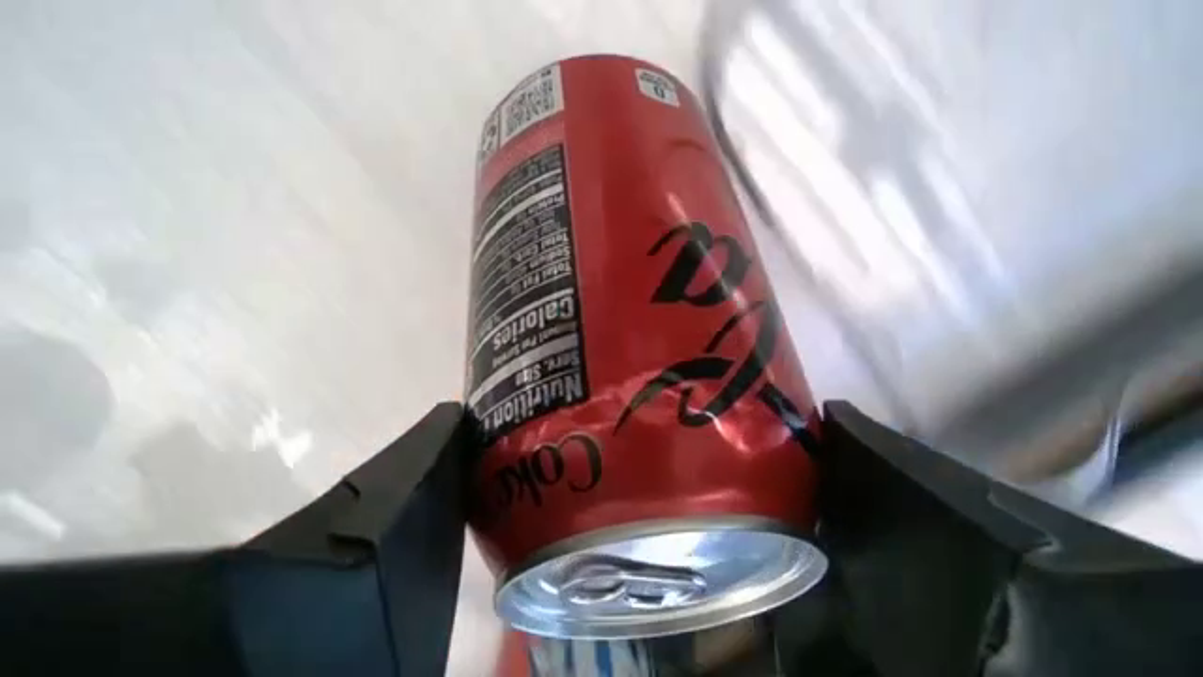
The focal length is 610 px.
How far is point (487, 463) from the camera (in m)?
0.093
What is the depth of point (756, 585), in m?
0.102
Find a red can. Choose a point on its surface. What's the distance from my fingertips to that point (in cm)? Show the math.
Where the fingertips would meet: pixel (657, 439), depth ≈ 10.9 cm
Red can: pixel (630, 377), depth ≈ 9.1 cm
Ahead = object depth - fingertip depth = 9.1 - 10.9 = -1.8 cm
Right of the fingertips ≈ -0.6 cm
Down from the fingertips ≈ -1.2 cm
Straight-line distance = sqrt(ahead^2 + right^2 + down^2) = sqrt((-1.8)^2 + (-0.6)^2 + (-1.2)^2) = 2.2 cm
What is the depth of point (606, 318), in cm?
9.8
